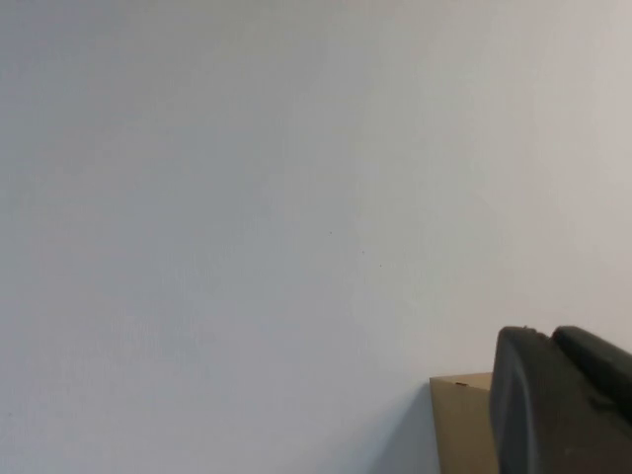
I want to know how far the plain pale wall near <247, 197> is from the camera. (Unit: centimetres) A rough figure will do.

65 centimetres

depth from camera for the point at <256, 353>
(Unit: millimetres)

651 millimetres

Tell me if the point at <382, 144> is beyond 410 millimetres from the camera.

yep

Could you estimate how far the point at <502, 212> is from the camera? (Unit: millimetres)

734 millimetres

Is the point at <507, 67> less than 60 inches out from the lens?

yep

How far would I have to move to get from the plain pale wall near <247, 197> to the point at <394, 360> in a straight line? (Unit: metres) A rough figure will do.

0.25 metres

